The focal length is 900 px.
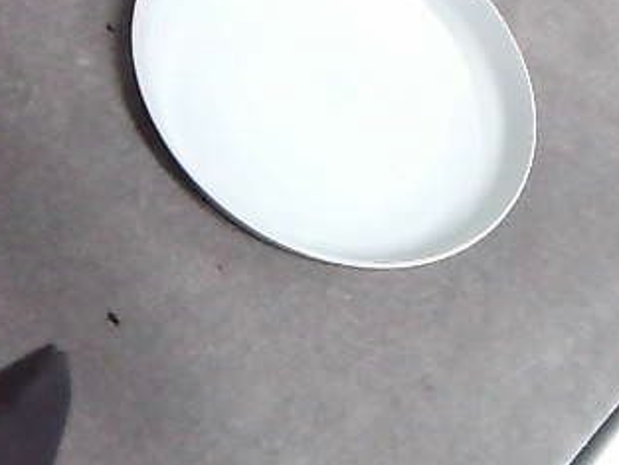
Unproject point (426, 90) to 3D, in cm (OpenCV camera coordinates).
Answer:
(5.5, -6.7, 41.6)

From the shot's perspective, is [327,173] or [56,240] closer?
[56,240]

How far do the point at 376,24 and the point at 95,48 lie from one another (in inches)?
5.12

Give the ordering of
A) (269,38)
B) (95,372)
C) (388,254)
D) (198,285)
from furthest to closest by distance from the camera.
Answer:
(269,38), (388,254), (198,285), (95,372)

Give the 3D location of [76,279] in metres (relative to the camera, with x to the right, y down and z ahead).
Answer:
(-0.082, 0.016, 0.334)

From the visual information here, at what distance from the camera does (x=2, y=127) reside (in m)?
0.346

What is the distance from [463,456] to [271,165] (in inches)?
5.48

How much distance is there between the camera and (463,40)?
1.414ft

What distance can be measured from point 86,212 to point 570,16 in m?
0.285

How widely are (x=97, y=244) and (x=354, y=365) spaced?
10.7 cm

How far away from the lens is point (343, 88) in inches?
15.77

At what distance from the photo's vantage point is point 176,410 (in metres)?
0.329

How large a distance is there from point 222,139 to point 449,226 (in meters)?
0.104

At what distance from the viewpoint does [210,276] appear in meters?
0.351

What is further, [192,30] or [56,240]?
[192,30]

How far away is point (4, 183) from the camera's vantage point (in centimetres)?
33.9

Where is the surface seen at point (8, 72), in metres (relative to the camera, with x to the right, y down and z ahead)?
(-0.114, -0.062, 0.355)

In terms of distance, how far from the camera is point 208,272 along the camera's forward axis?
0.351 m

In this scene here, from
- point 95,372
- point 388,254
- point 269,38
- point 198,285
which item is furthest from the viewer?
point 269,38

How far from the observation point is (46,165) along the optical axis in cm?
34.7

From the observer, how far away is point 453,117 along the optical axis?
41.5 centimetres

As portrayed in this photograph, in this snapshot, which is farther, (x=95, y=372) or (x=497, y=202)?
(x=497, y=202)

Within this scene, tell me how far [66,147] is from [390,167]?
13.4 centimetres
